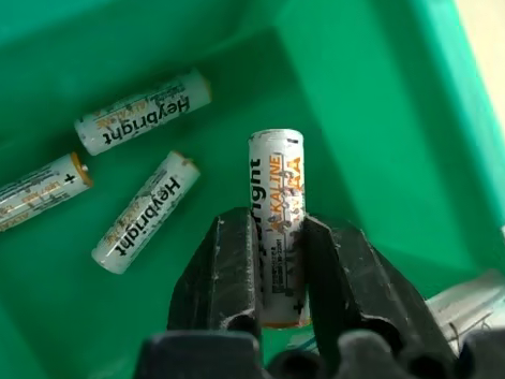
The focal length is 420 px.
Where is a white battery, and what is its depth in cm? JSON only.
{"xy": [276, 226], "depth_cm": 10.0}
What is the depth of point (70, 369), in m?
0.167
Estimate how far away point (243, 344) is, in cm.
6.1
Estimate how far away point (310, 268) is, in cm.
9.9
